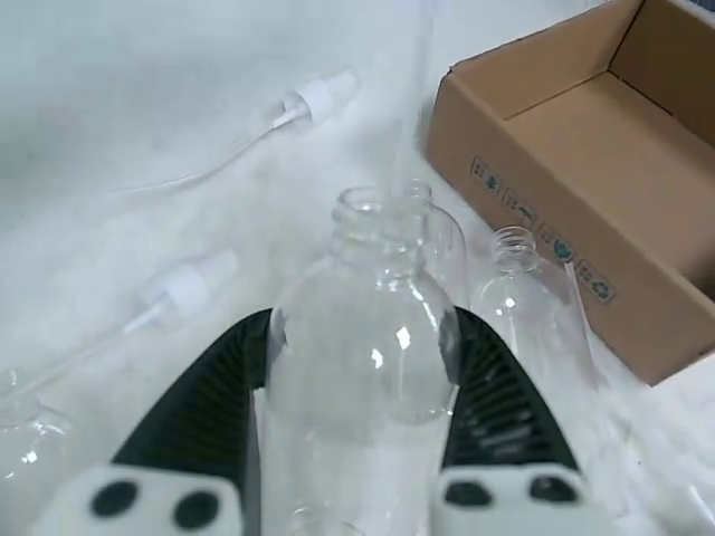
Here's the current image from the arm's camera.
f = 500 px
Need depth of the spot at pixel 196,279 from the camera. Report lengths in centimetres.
Maybe 22.8 cm.

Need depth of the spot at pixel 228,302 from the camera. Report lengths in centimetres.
Maybe 22.4 cm.

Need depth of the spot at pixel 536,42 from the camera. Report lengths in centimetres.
Maybe 27.2 cm.

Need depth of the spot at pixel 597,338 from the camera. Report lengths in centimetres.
Maybe 22.6 cm.

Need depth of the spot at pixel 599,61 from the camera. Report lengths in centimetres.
Maybe 32.8 cm.

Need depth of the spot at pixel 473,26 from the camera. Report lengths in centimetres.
Maybe 38.1 cm.

